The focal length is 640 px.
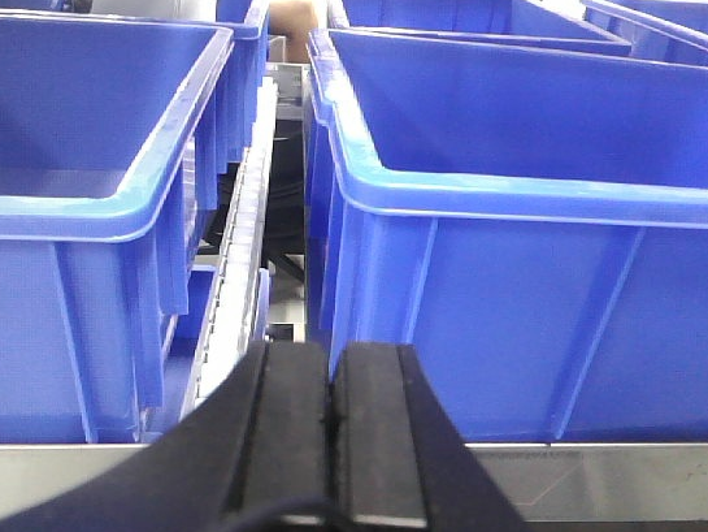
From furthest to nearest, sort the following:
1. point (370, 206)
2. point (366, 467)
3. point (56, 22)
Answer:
point (56, 22) > point (370, 206) > point (366, 467)

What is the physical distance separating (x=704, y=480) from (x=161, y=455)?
1.405 feet

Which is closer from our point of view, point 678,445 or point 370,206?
point 370,206

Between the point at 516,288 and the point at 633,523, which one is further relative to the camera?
the point at 633,523

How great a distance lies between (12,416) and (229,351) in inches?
6.16

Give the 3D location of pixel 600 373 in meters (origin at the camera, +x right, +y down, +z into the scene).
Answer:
(0.137, 0.060, 0.365)

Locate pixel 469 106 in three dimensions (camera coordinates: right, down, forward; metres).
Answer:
(0.115, -0.160, 0.636)

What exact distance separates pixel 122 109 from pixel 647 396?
1.823 ft

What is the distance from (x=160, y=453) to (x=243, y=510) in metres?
0.01

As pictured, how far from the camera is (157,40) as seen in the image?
2.070 feet

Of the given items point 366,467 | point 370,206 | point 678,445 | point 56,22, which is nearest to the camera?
point 366,467

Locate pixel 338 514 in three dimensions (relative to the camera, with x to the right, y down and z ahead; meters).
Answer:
(-0.002, 0.028, 0.073)

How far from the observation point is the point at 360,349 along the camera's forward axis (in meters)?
0.11

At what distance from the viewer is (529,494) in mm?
399

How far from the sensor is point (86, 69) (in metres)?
0.63

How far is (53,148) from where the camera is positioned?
680 millimetres

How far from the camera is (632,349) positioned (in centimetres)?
35.8

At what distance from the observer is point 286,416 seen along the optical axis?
91 millimetres

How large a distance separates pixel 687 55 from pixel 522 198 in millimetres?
545

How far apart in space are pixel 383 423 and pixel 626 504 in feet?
1.26

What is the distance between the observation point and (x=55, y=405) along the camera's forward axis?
13.46 inches

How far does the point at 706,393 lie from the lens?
0.39 meters

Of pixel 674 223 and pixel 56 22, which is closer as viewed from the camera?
pixel 674 223
